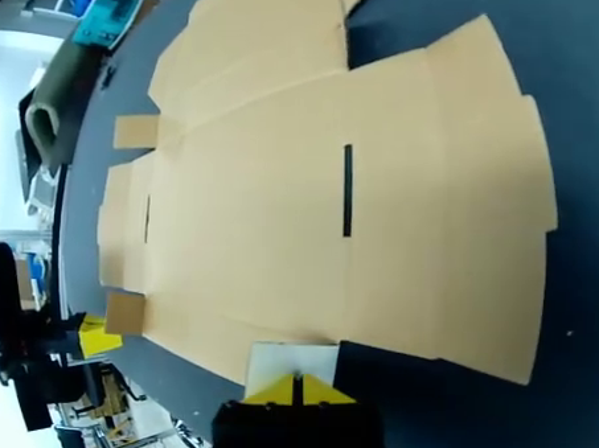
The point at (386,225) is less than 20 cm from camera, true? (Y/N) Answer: Y.
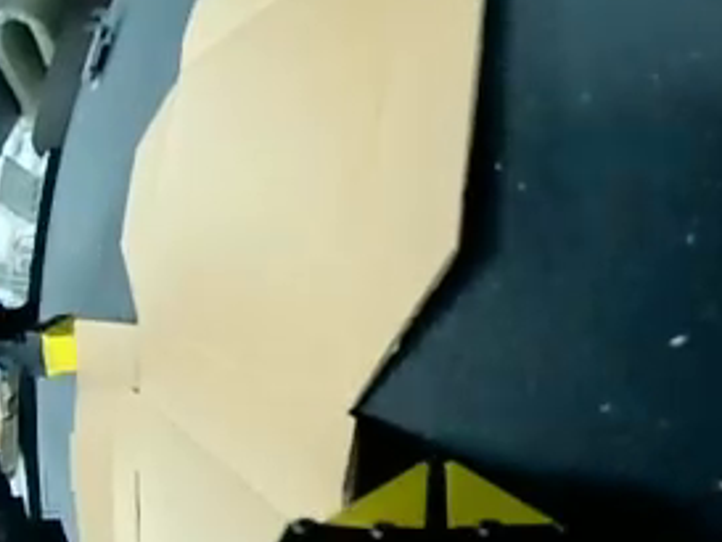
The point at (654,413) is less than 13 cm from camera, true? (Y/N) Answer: Y.
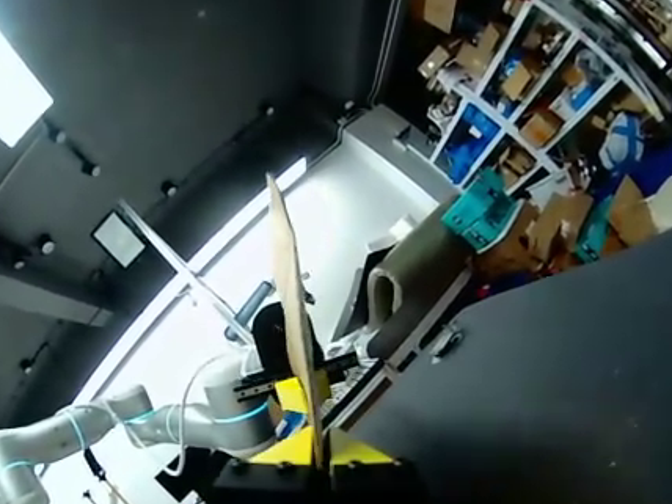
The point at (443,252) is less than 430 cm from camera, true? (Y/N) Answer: Y.
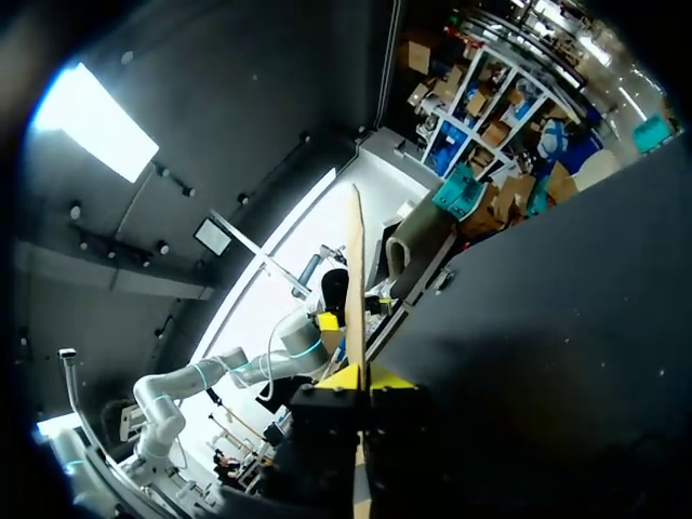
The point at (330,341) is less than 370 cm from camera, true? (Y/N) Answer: Y.
